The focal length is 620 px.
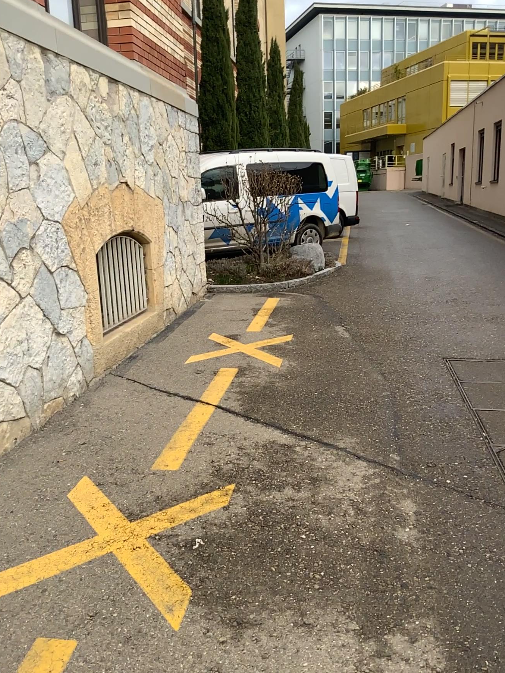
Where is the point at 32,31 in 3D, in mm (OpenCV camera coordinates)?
(-1288, -1784, 3624)

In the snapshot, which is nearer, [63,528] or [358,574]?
[358,574]

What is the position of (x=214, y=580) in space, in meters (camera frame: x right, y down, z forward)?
(-0.15, 0.93, 2.34)

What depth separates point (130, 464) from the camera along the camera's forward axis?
3277 mm

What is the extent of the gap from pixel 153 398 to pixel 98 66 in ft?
7.76

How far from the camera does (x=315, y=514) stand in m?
2.77

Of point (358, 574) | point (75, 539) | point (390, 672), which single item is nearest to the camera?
point (390, 672)

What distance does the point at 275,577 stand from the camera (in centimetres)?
234

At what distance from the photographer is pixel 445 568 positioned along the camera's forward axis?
7.77ft

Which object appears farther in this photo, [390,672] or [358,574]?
[358,574]

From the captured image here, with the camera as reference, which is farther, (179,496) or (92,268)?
(92,268)

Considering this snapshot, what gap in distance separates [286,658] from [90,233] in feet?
10.9

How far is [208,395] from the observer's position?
429 centimetres

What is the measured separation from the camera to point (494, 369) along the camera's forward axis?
4.71 metres

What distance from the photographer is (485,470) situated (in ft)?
10.4

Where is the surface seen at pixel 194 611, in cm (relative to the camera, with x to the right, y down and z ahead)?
(-21, 98, 218)

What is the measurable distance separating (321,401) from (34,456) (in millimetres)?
1852

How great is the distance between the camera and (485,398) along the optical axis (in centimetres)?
416

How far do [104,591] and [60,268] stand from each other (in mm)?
2321

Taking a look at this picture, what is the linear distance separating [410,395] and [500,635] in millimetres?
2297

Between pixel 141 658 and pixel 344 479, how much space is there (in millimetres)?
1419

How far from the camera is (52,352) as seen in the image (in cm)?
388

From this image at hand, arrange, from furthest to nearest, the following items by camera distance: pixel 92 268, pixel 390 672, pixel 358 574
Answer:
pixel 92 268 > pixel 358 574 > pixel 390 672
